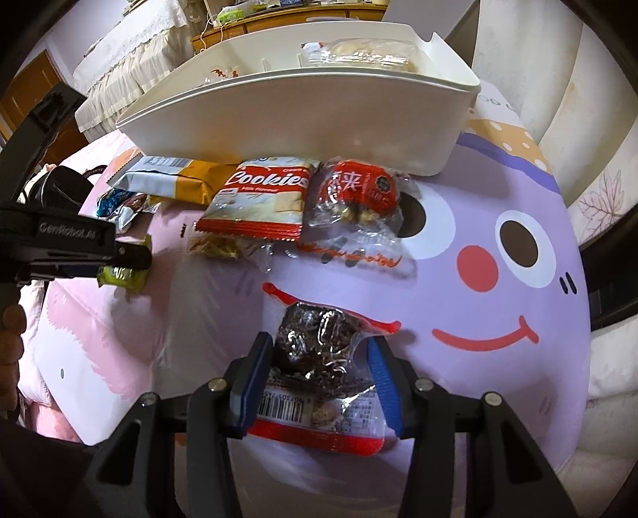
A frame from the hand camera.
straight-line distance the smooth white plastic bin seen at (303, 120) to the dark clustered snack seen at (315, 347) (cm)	13.8
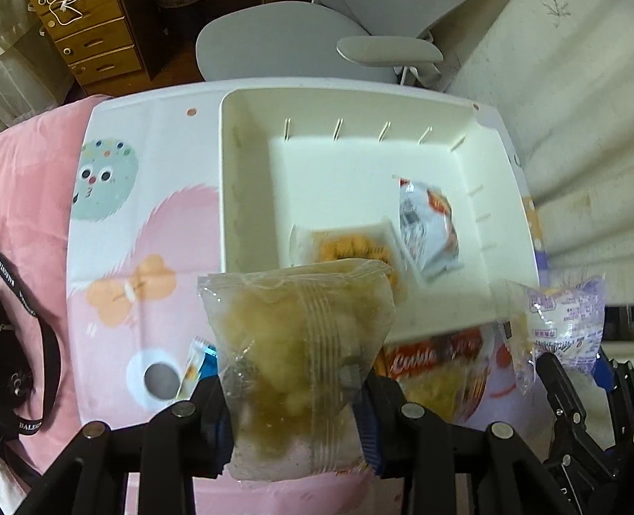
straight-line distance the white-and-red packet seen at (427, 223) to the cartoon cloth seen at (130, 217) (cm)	32.1
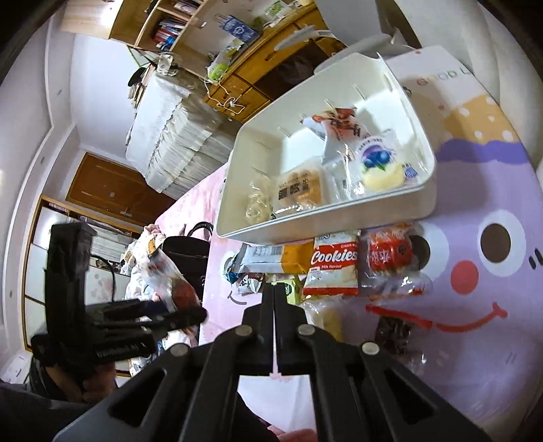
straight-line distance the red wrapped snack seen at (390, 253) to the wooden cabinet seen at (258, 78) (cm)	126.8
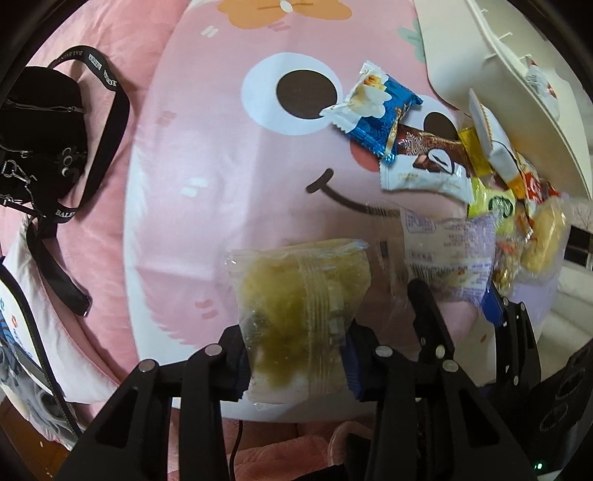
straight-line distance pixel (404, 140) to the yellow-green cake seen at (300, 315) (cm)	12.8
